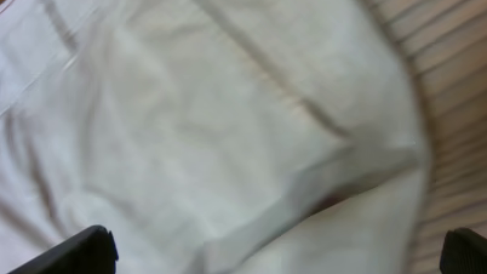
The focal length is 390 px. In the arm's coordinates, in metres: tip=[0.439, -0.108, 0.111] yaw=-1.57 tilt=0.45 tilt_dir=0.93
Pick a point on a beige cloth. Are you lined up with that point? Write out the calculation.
Beige cloth: pixel (168, 101)
Going straight down, the gripper lands at: (361, 137)
Offset right in the picture ≈ -0.120 m
Offset up in the picture ≈ 0.011 m
Picture right, in the arm's axes = (cos(yaw), sin(yaw)) = (cos(-1.57), sin(-1.57)) = (0.001, -1.000)
Picture up, in the arm's axes = (-sin(yaw), cos(yaw)) = (1.000, 0.001)
Move = offset right × picture right + offset up × picture up = -0.120 × (0.001, -1.000) + 0.011 × (1.000, 0.001) = (0.011, 0.120) m
Target = tip + move = (0.439, -0.108) + (0.011, 0.120) = (0.450, 0.012) m
Length of the move = √(0.011² + 0.120²) = 0.121 m
Lined up (within 0.02 m)? 0.121 ≥ 0.02, so no
